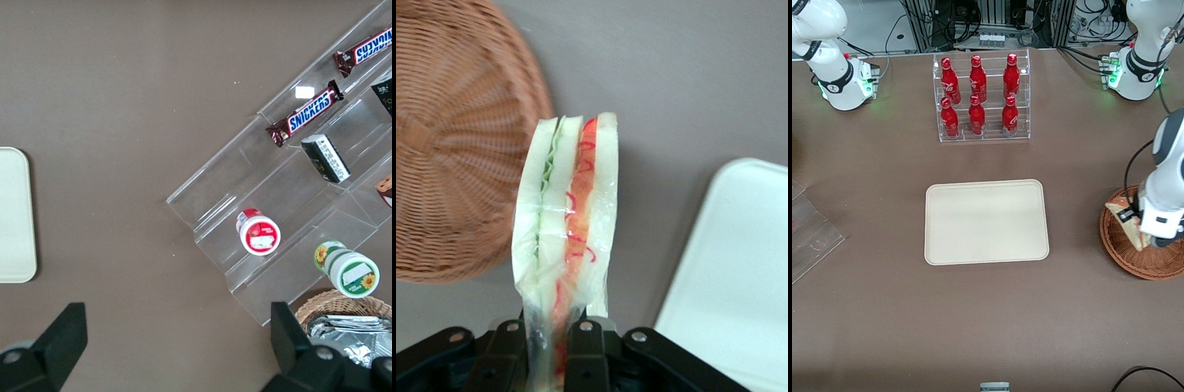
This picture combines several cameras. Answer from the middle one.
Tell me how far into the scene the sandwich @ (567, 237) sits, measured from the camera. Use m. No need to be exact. 0.14 m
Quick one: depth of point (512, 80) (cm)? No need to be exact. 29 cm
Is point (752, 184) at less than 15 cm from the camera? no
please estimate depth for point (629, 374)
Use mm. 105 mm
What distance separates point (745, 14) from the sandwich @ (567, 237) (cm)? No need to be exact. 27 cm
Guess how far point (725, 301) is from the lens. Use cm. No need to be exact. 36 cm
